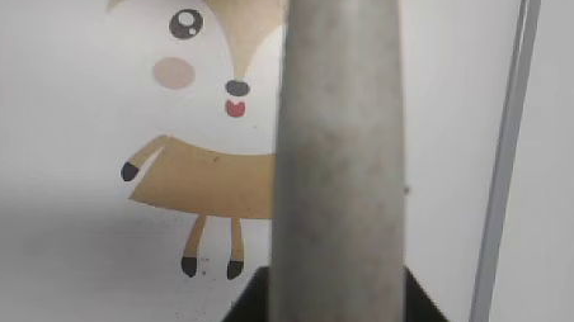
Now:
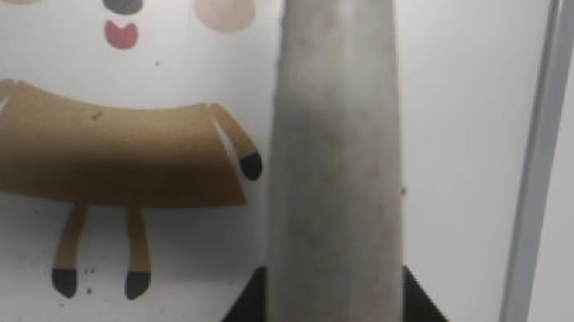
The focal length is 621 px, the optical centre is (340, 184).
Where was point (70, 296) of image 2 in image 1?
[192, 276]
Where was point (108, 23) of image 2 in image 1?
[228, 101]
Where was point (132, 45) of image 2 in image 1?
[241, 115]
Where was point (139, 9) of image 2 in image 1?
[247, 93]
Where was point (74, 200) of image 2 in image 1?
[198, 213]
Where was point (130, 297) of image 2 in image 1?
[229, 277]
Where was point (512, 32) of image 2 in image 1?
[478, 110]
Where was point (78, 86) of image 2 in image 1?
[206, 140]
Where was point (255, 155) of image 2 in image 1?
hidden
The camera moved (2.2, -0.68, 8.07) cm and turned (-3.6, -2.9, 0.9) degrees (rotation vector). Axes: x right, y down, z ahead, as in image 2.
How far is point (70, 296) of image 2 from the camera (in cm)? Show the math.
In image 1: (192, 276)
Lens distortion: small
Without the rotation = (192, 276) rotated by (3.6, 2.9, -0.9) degrees = (227, 238)
Shift in x = 227 - 70 = 157 px
Pixels from centre = 227 - 340 = -113 px
Depth = (focal length * move right - pixels from centre * move ahead) / shift = (621 * 2.2 - (-113) * 8.07) / 157 = (1366.2 - (-911.91)) / 157 = 2278.11 / 157 = 14.5 cm
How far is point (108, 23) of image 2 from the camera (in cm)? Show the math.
In image 1: (228, 101)
Lens distortion: small
Without the rotation = (228, 101) rotated by (3.6, 2.9, -0.9) degrees = (258, 63)
Shift in x = 258 - 108 = 150 px
Pixels from centre = 258 - 340 = -82 px
Depth = (focal length * move right - pixels from centre * move ahead) / shift = (621 * 2.2 - (-82) * 8.07) / 150 = (1366.2 - (-661.74)) / 150 = 2027.94 / 150 = 13.5 cm
